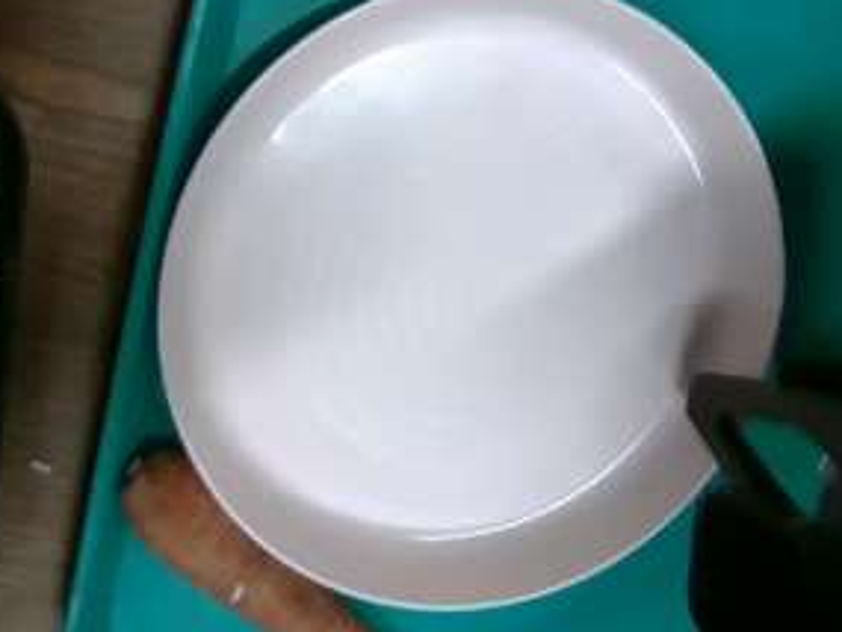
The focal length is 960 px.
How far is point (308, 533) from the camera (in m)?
0.283
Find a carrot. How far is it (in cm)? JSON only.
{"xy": [184, 527], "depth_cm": 26.6}
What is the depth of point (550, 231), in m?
0.291
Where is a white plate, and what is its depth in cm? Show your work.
Location: (468, 264)
Endpoints: (323, 580), (612, 1)
Size in pixels = √((612 − 323)² + (580 − 1)²) = 647 px
Actual size ≈ 18.6 cm
Depth = focal length × actual size ÷ size in pixels = 960 × 18.6 ÷ 647 = 27.6 cm
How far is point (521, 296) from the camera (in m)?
0.293
